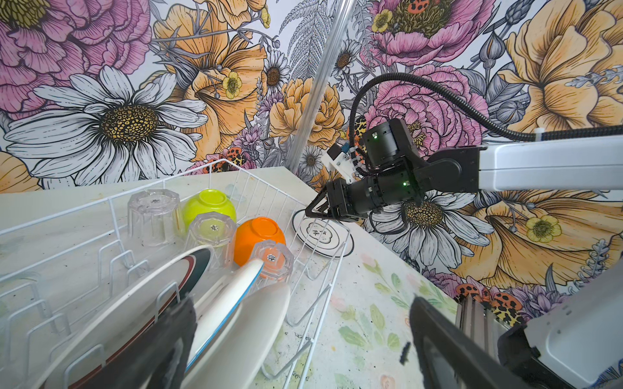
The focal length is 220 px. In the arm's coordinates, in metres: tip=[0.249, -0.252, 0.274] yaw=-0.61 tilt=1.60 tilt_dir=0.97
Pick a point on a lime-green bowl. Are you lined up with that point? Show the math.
Lime-green bowl: pixel (211, 200)
Going straight down, the gripper lands: below the picture
Error right in the picture ~ -0.127 m
Error up in the picture ~ 0.315 m
Picture right, in the arm's axes = (cos(yaw), sin(yaw)) = (cos(-0.61), sin(-0.61)) = (0.820, -0.573)
Picture up, in the arm's axes = (-sin(yaw), cos(yaw)) = (0.573, 0.820)
Move = error right * picture right + error up * picture up = -0.127 * (0.820, -0.573) + 0.315 * (0.573, 0.820) = (0.076, 0.331) m
New position = tip + move = (0.249, -0.252) + (0.076, 0.331) = (0.325, 0.079) m
Length of the move = sqrt(0.076**2 + 0.331**2) = 0.340 m
Lined up (within 0.02 m)? 0.340 >= 0.02, so no
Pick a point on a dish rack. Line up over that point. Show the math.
Dish rack: pixel (70, 261)
Going straight down, the gripper lands: below the picture
Error right in the picture ~ -0.277 m
Error up in the picture ~ 0.193 m
Picture right, in the arm's axes = (cos(yaw), sin(yaw)) = (cos(-0.61), sin(-0.61)) = (0.820, -0.573)
Picture up, in the arm's axes = (-sin(yaw), cos(yaw)) = (0.573, 0.820)
Move = error right * picture right + error up * picture up = -0.277 * (0.820, -0.573) + 0.193 * (0.573, 0.820) = (-0.117, 0.317) m
New position = tip + move = (0.249, -0.252) + (-0.117, 0.317) = (0.132, 0.065) m
Length of the move = sqrt((-0.117)**2 + 0.317**2) = 0.338 m
Lined up already (within 0.02 m)? 0.338 >= 0.02, so no
